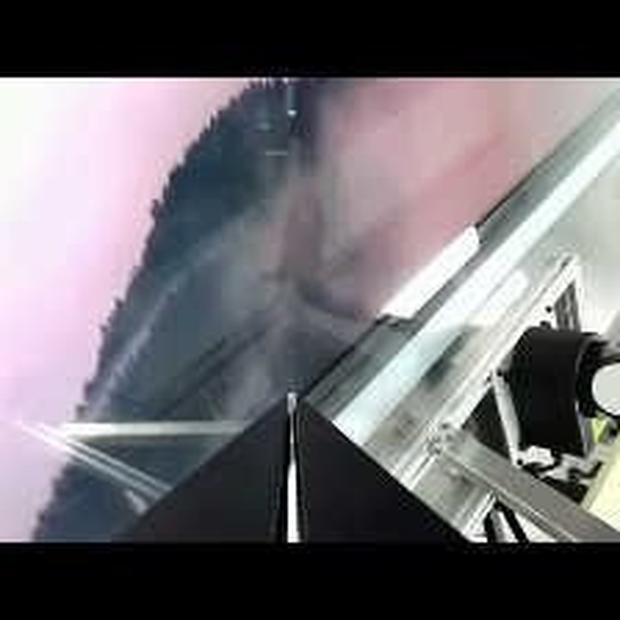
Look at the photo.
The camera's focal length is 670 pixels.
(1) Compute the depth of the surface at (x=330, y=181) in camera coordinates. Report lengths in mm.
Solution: Close to 525 mm.
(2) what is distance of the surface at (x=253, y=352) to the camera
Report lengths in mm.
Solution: Its depth is about 491 mm.
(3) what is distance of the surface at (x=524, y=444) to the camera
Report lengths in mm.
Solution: Estimated at 768 mm.
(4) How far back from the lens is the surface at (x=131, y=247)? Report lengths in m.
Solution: Around 0.40 m.
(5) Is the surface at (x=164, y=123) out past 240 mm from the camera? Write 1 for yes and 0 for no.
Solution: 1
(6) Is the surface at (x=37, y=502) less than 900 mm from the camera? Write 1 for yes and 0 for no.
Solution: 1
